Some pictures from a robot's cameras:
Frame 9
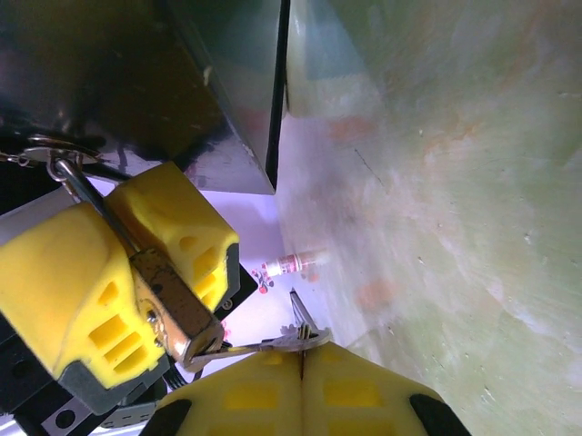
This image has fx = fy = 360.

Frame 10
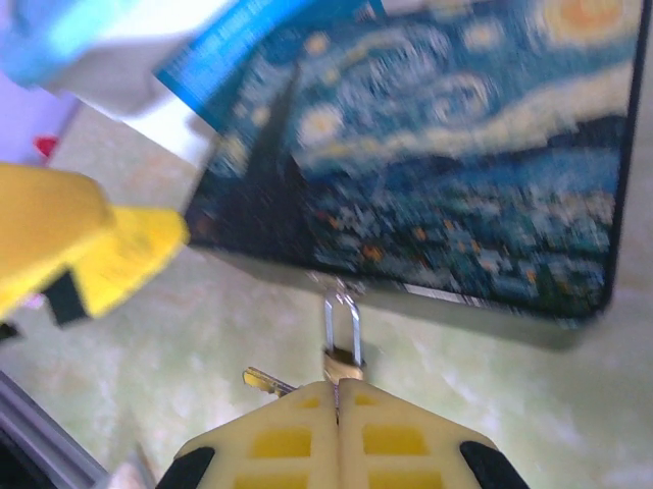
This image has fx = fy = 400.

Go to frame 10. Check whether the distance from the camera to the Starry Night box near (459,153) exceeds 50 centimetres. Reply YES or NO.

NO

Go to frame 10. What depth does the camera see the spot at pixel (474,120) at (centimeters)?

19.7 centimetres

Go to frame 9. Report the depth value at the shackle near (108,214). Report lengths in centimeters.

7.8 centimetres

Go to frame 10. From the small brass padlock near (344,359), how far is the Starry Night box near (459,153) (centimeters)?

13.7 centimetres

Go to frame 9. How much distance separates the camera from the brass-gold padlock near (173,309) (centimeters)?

7.8 centimetres

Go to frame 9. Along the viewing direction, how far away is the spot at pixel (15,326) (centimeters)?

7.9 centimetres

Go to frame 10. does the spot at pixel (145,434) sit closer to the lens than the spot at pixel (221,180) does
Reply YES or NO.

NO

